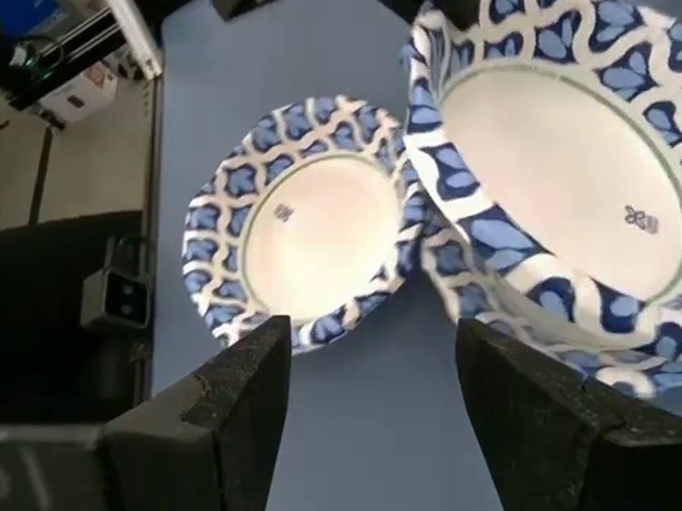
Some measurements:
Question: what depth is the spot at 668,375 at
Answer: Roughly 189 mm.

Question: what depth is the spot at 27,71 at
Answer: Roughly 686 mm.

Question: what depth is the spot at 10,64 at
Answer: Roughly 667 mm.

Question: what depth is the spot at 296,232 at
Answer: Roughly 361 mm.

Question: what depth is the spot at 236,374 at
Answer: Roughly 75 mm.

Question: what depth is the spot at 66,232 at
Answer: Roughly 725 mm.

